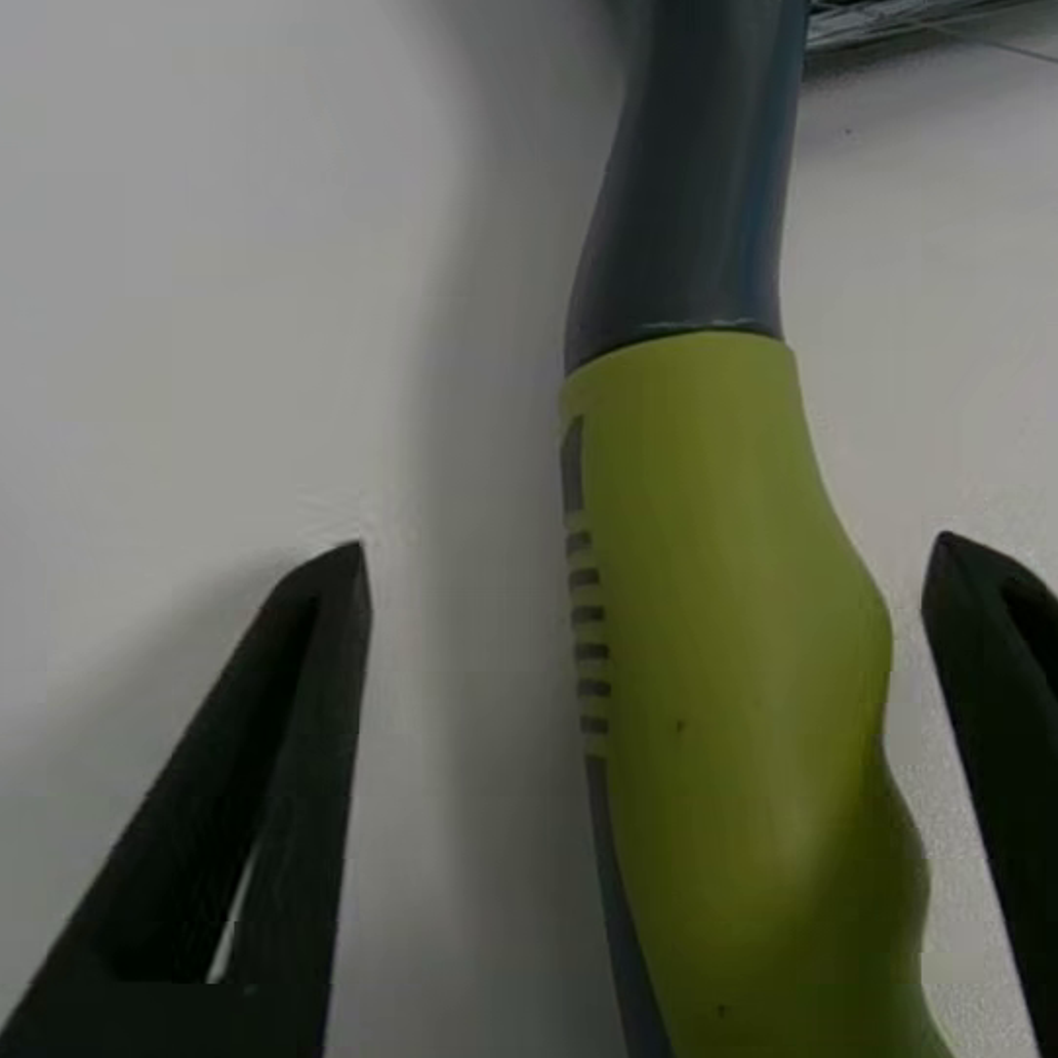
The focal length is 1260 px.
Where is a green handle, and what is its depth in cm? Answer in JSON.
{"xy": [732, 637], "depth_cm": 10.8}
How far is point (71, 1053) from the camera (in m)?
0.074
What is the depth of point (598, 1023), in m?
0.133
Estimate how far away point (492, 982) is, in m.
0.133
